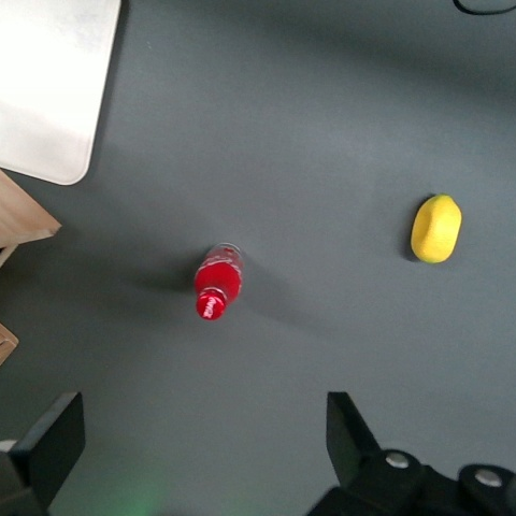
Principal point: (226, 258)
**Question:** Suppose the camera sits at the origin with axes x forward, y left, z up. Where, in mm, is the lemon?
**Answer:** (497, -254, 36)

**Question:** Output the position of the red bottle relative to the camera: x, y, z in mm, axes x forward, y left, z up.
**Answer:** (423, 7, -25)

